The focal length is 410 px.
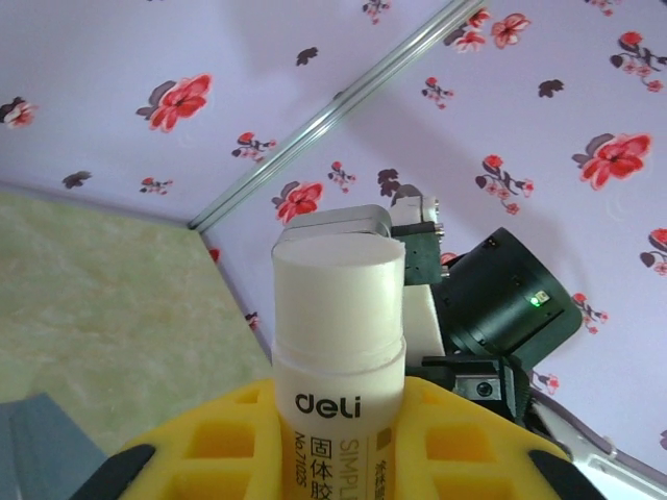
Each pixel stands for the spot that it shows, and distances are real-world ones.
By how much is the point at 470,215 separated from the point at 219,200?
526 mm

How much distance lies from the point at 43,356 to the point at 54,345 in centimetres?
2.1

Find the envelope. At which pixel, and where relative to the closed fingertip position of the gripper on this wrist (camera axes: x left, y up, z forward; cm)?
(36, 448), offset (27.4, -15.3, 27.9)

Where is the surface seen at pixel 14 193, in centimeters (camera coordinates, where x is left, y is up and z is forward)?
(42.8, 7.6, 54.3)

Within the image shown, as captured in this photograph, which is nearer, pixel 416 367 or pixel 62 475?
pixel 416 367

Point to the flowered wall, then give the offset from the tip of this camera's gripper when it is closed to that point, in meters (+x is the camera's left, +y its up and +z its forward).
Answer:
[124, 63], offset (0.265, 0.265, 0.417)

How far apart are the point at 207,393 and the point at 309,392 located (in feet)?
1.983

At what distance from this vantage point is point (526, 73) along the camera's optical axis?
74.4cm

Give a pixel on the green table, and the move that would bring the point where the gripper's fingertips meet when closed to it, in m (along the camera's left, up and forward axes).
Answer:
[94,302], offset (0.316, -0.040, 0.439)

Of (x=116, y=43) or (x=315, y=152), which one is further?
(x=315, y=152)

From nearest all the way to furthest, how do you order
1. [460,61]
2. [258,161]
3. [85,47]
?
[85,47] → [460,61] → [258,161]

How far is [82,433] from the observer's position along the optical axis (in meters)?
0.415

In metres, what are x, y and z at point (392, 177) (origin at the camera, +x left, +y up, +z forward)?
(-0.116, 0.142, 0.809)

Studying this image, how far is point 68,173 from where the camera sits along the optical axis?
0.604 metres

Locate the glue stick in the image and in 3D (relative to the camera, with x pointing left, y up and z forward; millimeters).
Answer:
(339,344), at (-1, -15, 64)

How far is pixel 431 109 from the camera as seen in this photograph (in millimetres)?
793

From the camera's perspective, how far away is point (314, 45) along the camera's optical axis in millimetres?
672

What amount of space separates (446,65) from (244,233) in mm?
539

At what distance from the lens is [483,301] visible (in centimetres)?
21.1

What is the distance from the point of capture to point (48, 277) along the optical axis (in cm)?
49.9

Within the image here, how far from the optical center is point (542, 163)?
0.725 m
